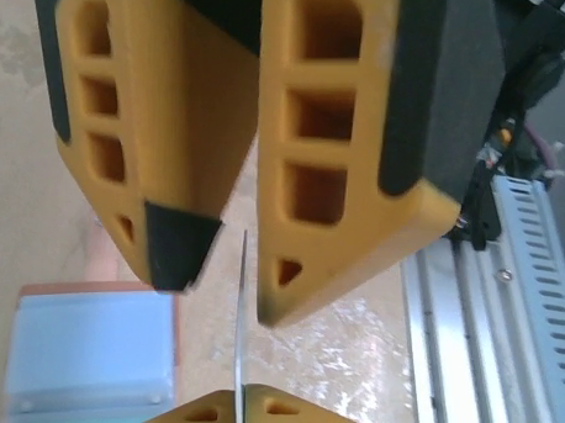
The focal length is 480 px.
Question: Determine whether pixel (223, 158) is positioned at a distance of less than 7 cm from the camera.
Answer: No

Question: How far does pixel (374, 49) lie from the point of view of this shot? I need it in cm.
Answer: 6.3 cm

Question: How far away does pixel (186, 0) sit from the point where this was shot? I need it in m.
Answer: 0.095 m

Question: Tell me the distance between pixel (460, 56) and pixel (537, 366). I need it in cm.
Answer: 33.2 cm

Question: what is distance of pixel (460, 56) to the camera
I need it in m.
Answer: 0.068 m

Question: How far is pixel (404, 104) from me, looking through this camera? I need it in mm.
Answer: 63 mm

